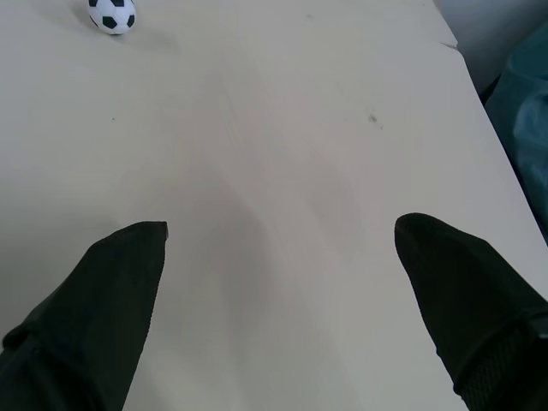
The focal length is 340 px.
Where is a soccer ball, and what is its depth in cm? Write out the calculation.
Location: (113, 16)
Endpoints: (91, 17), (134, 17)
Apparent size = 134 - 91 = 43 px
Real size ≈ 2.0 cm
Depth = focal length × real size / apparent size = 340 × 2.0 / 43 = 15.8 cm
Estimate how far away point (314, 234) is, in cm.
15.4
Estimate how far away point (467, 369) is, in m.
0.069
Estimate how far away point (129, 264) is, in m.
0.073
